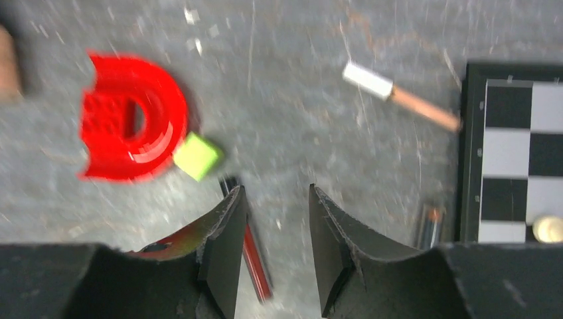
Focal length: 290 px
3D dist the spot at pixel 51,74 to the spot at pixel 24,188: 10 centimetres
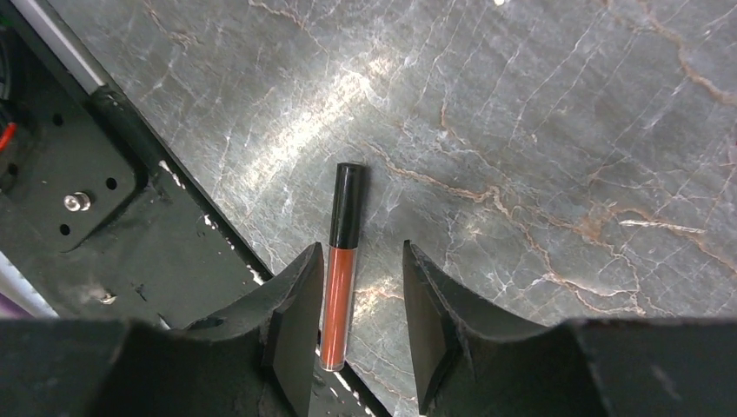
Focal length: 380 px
3D dist the spot at pixel 609,86 to the spot at pixel 727,183: 6 centimetres
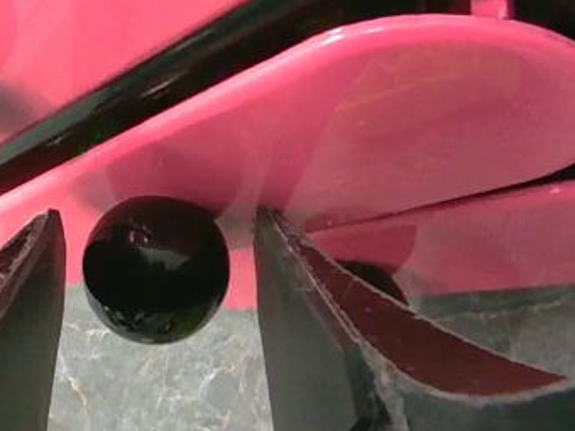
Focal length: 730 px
3D dist the spot at pixel 572,245 to the spot at pixel 31,98: 11 centimetres
